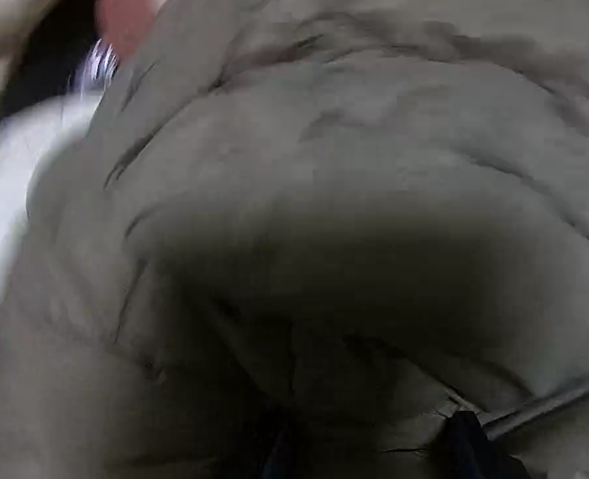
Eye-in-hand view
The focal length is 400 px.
Is point (146, 20) less than 0.7 meters out from the lens?

yes

Of point (84, 49) and point (358, 404), which lies nearer to the camera?

point (358, 404)

What is the distance between the camera and point (87, 115)? (in m)

approximately 0.411 meters

Say the depth of point (263, 361). (in m)

approximately 0.105 meters

Depth estimate for point (365, 353), please. (in m)

approximately 0.100 meters

Taking depth into account, what's the distance between point (263, 361) and point (365, 353)? (in m)

approximately 0.028 meters

Point (319, 374): more than 0.16 meters from the lens or not?

no

